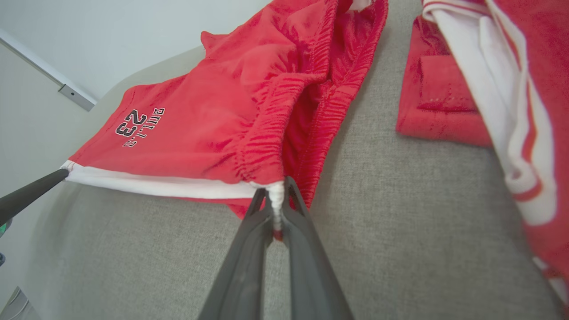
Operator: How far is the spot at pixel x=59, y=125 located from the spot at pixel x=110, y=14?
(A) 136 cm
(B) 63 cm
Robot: B
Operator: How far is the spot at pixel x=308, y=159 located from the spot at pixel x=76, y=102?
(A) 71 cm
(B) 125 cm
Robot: B
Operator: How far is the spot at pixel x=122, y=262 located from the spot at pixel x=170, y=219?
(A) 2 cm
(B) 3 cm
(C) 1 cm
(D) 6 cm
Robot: D
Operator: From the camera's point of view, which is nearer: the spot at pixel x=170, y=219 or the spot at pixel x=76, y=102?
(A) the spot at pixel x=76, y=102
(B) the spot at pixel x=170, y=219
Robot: B
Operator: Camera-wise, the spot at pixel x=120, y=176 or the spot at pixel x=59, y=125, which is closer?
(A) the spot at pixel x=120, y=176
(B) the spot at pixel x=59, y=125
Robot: A
